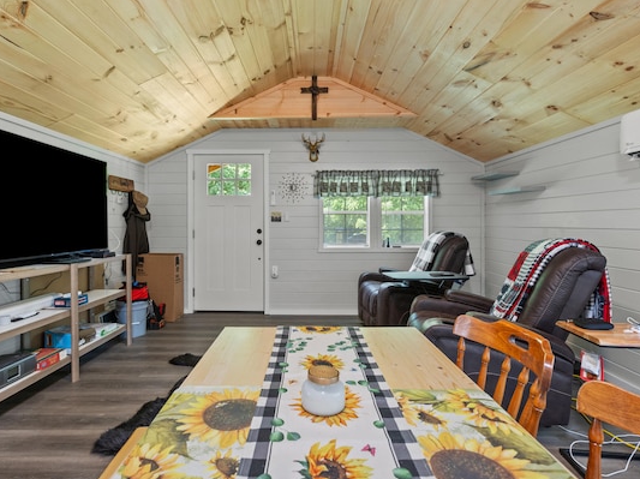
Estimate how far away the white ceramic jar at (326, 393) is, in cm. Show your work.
Edges: (323, 364), (323, 417)
Real size ≈ 13.1 cm
Size in pixels = 417 - 364 = 53 px
Focal length ≈ 380 px
Depth = focal length × real size / size in pixels = 380 × 13.1 / 53 = 93.9 cm
